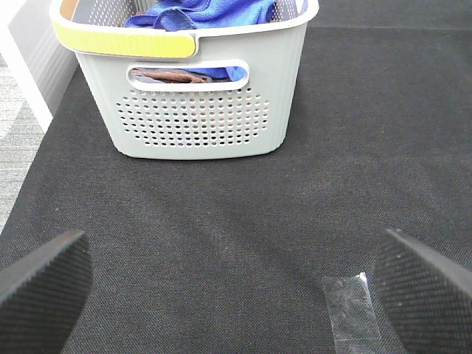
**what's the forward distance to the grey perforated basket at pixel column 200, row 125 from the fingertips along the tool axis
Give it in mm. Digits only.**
314

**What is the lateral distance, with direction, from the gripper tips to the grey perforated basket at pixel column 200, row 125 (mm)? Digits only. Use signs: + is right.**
-36

